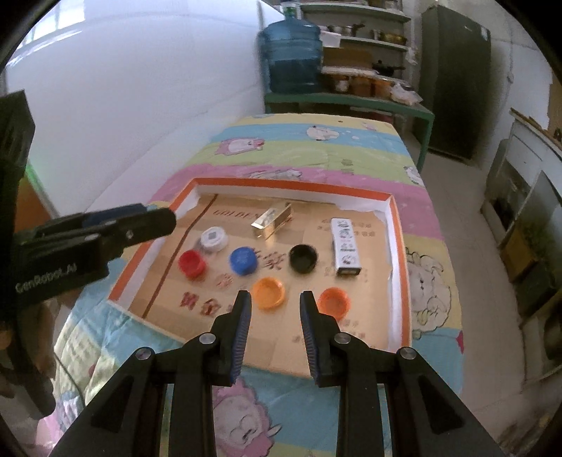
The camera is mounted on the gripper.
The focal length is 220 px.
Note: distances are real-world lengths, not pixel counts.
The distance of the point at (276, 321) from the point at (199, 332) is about 76 millimetres.
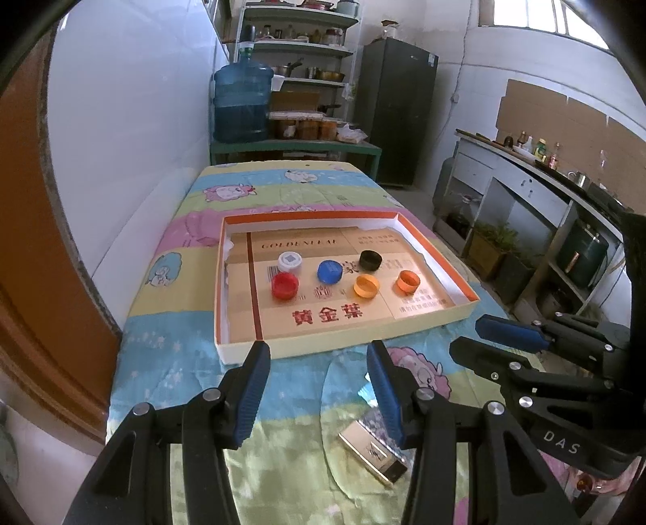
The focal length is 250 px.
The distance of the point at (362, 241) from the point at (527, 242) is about 1399 millimetres.
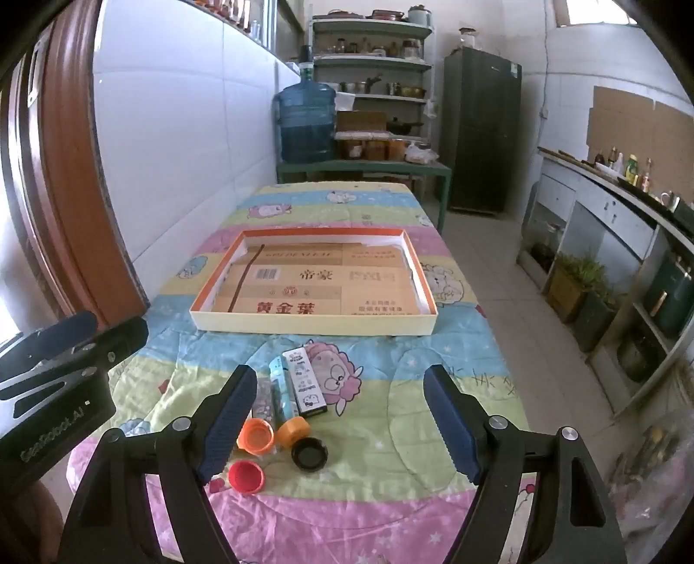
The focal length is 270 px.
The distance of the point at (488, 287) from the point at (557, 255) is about 441 millimetres.
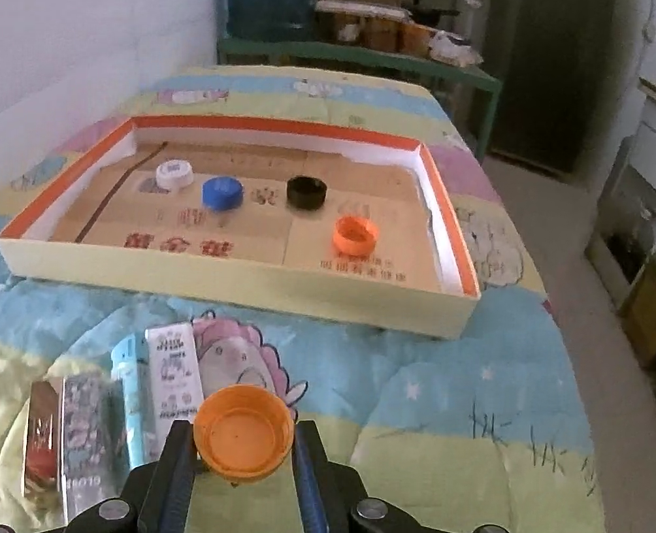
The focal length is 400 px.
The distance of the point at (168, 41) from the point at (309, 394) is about 774 millimetres.
